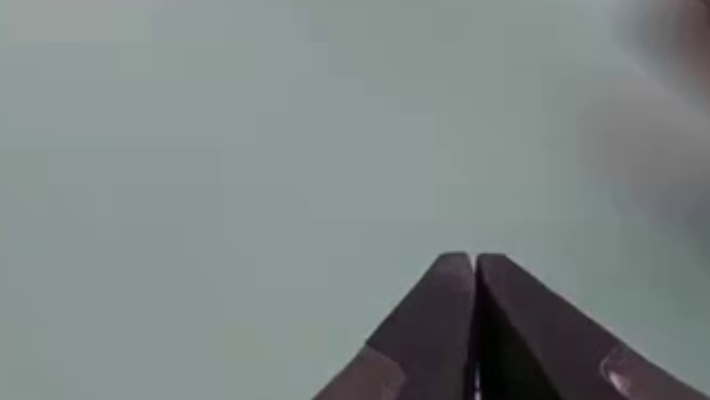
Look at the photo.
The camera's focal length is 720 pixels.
Looking at the point at 382,201 and the point at 440,138, the one further back is the point at 440,138.
Comparing the point at 167,254 with the point at 651,181, the nearer to the camera is the point at 167,254.
The picture puts the point at 305,296 at a depth of 0.24 m.
